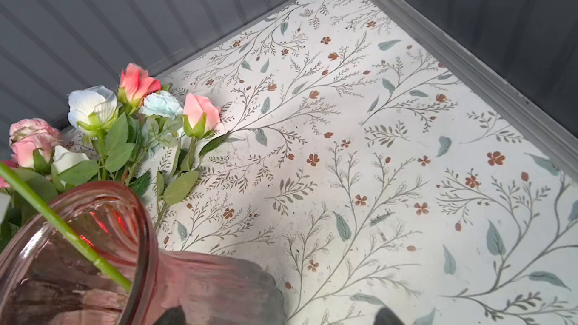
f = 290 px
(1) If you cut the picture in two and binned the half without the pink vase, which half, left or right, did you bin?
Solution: right
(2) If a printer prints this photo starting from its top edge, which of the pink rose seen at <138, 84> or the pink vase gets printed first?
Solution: the pink rose
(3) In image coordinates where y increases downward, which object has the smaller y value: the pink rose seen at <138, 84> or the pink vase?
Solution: the pink rose
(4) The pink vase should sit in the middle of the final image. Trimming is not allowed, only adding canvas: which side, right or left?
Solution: left
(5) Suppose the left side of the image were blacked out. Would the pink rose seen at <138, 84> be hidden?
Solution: yes
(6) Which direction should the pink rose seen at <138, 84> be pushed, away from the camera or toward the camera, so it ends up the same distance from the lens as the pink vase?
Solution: toward the camera
